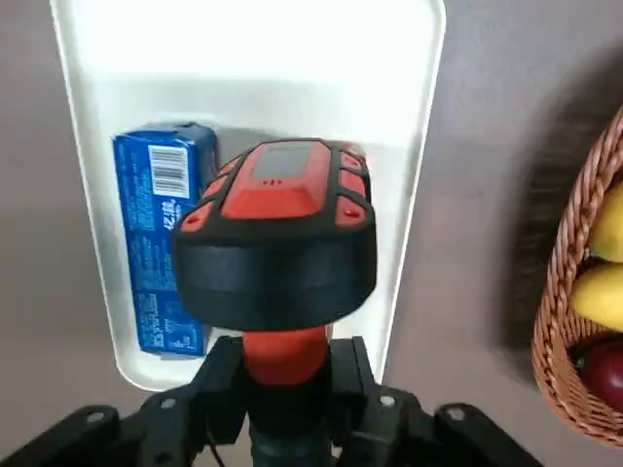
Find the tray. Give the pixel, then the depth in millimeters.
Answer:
(243, 50), 266 millimeters

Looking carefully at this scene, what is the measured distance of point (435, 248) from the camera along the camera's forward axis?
12.70 inches

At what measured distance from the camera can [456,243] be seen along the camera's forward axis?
1.051 feet

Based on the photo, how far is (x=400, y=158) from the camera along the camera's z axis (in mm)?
292

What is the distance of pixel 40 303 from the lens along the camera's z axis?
360 mm

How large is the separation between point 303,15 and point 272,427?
0.829 feet

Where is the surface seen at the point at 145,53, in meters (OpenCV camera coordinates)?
(-0.122, -0.132, 0.269)

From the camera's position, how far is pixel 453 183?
0.30 meters

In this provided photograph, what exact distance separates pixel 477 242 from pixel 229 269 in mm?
282

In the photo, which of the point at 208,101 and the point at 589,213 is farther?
the point at 208,101

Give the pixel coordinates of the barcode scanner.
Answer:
(282, 233)

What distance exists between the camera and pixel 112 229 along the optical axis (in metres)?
0.32

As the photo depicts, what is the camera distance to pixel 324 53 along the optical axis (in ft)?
0.87

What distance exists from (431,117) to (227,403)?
0.25 m

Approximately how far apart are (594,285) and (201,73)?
338 millimetres

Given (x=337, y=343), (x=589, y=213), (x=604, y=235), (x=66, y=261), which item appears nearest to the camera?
(x=337, y=343)

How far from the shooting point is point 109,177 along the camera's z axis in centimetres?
30.7

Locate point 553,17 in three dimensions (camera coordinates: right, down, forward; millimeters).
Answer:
(161, -149, 252)

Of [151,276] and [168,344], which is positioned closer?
[151,276]
